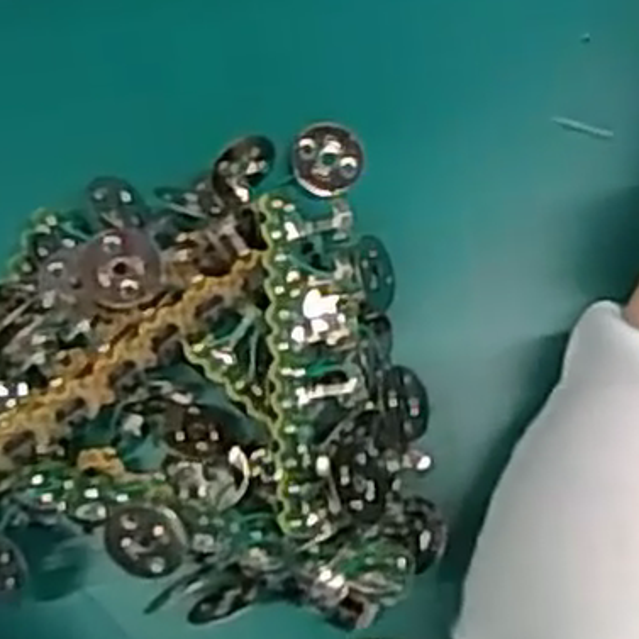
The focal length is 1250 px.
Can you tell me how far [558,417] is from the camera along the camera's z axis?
0.664ft

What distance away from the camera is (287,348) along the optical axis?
0.787ft

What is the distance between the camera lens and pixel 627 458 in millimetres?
186

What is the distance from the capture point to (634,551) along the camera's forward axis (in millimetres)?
183

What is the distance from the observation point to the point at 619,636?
0.182 meters

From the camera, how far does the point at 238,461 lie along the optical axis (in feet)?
0.836

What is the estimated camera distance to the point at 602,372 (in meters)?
0.195

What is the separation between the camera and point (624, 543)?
184 millimetres

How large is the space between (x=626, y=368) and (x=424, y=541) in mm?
73

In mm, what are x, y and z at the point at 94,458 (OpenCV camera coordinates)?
(-44, 27, 251)

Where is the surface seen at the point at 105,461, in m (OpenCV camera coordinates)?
(-0.042, 0.028, 0.251)

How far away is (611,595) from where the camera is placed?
0.184 meters

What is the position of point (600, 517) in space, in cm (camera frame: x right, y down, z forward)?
(4.3, 3.0, 18.8)
